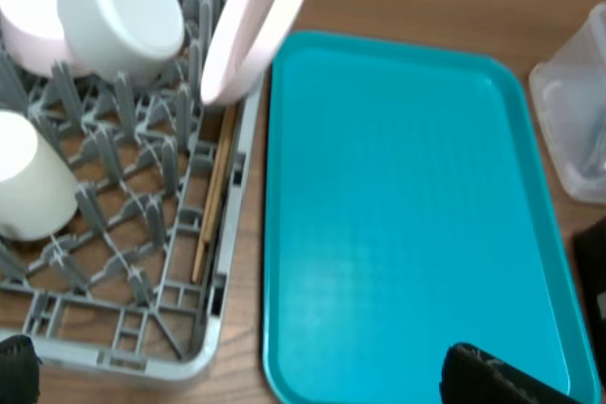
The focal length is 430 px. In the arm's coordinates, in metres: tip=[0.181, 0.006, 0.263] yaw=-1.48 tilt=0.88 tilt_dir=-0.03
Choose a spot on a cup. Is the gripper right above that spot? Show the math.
Cup: at (20, 183)
Going straight down, the gripper lands at: (199, 382)
Error right in the picture ≈ -0.127 m
Error up in the picture ≈ 0.123 m
Picture right, in the arm's axes = (cos(yaw), sin(yaw)) = (cos(-1.48), sin(-1.48)) = (0.091, -0.996)
Picture up, in the arm's axes = (-sin(yaw), cos(yaw)) = (0.996, 0.091)
Move = error right × picture right + error up × picture up = -0.127 × (0.091, -0.996) + 0.123 × (0.996, 0.091) = (0.111, 0.138) m
Target = tip + move = (0.181, 0.006) + (0.111, 0.138) = (0.292, 0.144) m
Length of the move = √(0.111² + 0.138²) = 0.177 m
Lined up (within 0.02 m)? 0.177 ≥ 0.02, so no
